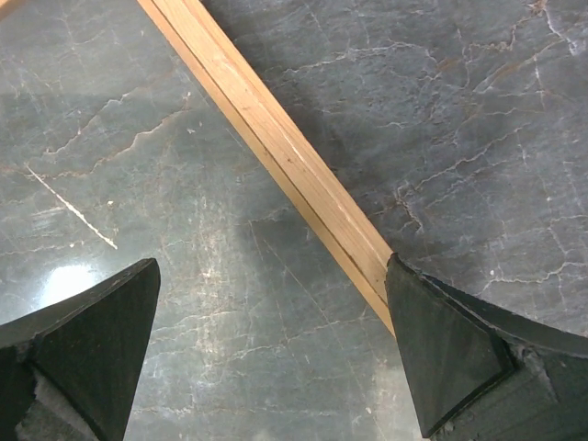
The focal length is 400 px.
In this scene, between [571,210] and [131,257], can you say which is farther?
[131,257]

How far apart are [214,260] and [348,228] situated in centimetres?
7.1

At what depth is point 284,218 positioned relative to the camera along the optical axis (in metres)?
0.183

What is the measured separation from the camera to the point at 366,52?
16.6cm

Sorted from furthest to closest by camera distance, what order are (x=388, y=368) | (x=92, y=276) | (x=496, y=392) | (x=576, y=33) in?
(x=92, y=276), (x=388, y=368), (x=576, y=33), (x=496, y=392)

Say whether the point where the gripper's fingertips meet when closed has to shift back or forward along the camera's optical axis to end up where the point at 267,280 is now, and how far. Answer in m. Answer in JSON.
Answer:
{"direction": "forward", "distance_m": 0.040}

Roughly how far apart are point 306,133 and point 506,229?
0.092 metres

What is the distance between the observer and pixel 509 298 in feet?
0.556

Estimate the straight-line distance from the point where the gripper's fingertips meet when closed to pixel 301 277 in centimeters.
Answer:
3.9

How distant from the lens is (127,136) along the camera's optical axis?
0.192m

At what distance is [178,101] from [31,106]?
0.084 metres

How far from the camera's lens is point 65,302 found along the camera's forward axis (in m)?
0.097

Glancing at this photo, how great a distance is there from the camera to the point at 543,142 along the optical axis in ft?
0.520

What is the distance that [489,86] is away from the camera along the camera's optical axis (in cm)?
15.9

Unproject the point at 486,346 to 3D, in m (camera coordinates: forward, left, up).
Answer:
(0.080, -0.038, -0.025)

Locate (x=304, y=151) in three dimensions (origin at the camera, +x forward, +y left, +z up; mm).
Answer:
(162, -4, 28)

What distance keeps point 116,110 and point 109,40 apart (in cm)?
3.3

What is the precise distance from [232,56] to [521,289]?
0.154 meters

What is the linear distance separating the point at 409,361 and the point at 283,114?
10.4cm

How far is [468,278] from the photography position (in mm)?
172

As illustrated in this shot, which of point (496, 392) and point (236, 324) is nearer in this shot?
point (496, 392)

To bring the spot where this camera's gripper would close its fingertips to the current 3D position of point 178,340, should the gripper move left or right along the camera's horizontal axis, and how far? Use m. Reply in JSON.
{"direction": "left", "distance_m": 0.051}

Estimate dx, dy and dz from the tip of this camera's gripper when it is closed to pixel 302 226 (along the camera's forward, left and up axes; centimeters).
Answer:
(3.3, -1.2, 1.5)

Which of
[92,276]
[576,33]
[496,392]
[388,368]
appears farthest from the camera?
[92,276]

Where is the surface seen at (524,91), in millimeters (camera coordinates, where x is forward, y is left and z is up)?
(157, -89, 50)

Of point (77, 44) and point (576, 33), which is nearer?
point (576, 33)

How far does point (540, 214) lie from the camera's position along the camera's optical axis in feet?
0.533
